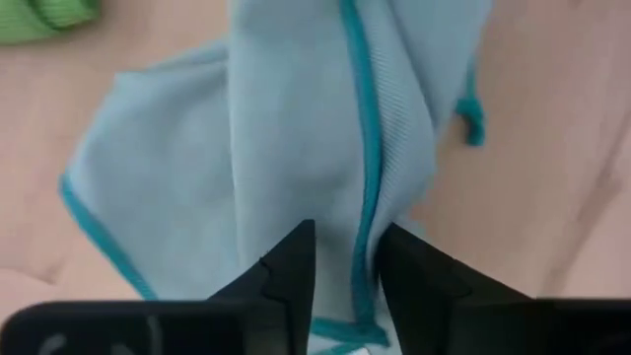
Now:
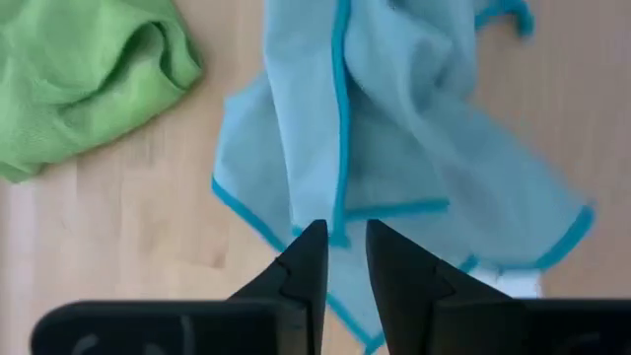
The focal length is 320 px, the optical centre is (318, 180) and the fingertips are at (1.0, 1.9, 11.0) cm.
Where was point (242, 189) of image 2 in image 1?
[103, 203]
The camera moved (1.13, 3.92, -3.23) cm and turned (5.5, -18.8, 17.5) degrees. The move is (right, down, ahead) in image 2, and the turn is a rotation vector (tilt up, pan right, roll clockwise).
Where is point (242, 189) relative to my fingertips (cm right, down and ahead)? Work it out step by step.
Match in image 1: (103, 203)
Lens distortion: small
Corrected for the turn = (103, 203) rotated by (-5.5, 18.8, -17.5) degrees = (246, 270)
Parallax in y = 270 − 189 = 81 px
Pixels from centre = 270 − 180 = 90 px
Depth = (focal length × move down − pixels from centre × move ahead) ÷ parallax = (320 × 3.92 − 90 × (-3.23)) ÷ 81 = (1254.4 − (-290.7)) ÷ 81 = 1545.1 ÷ 81 = 19.1 cm
Right of the camera = (x − centre x) × depth ÷ focal length = (242 − 318) × 19.1 ÷ 320 = -4.5 cm
Down from the camera = (y − centre y) × depth ÷ focal length = (189 − 180) × 19.1 ÷ 320 = 0.5 cm
From the fingertips = (right, down, depth) − fingertips = (-4.5, 0.5, 19.1) − (1.0, 1.9, 11.0) = (-5.5, -1.4, 8.1) cm
Between the fingers? no
